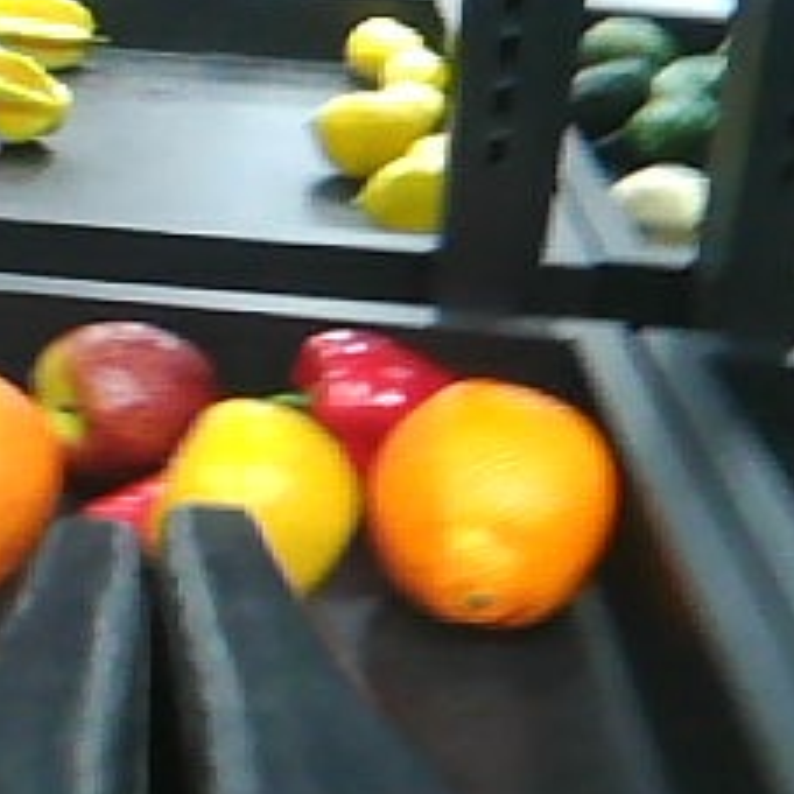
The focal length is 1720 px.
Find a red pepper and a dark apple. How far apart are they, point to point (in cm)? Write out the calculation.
Red pepper: at (372, 386), depth ≈ 74.9 cm
Dark apple: at (124, 393), depth ≈ 73.3 cm
Offset across the image ≈ 10.7 cm
Depth offset = 74.9 − 73.3 = 1.6 cm
Distance = √(offset across the image² + depth offset²) = √(10.7² + 1.6²) = 10.8 cm
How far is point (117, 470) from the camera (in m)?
0.743
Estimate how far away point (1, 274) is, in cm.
83.1
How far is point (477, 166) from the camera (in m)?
0.804
